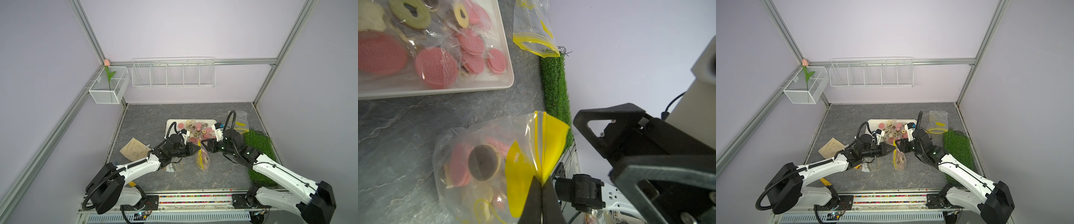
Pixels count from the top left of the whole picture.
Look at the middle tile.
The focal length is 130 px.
Input: Does the empty ziploc bag at 532,38 lie left or right of the jaws?
Output: Relative to the gripper, the empty ziploc bag at 532,38 is on the left.
Input: wrist view, how much up or down to line the jaws with the empty ziploc bag at 532,38? A rough figure will do.
Output: In the gripper's own frame, the empty ziploc bag at 532,38's up/down displacement from the approach line is 10cm up.
Input: What's the range from the camera to the empty ziploc bag at 532,38? A rough figure will do.
Output: The depth of the empty ziploc bag at 532,38 is 34cm.
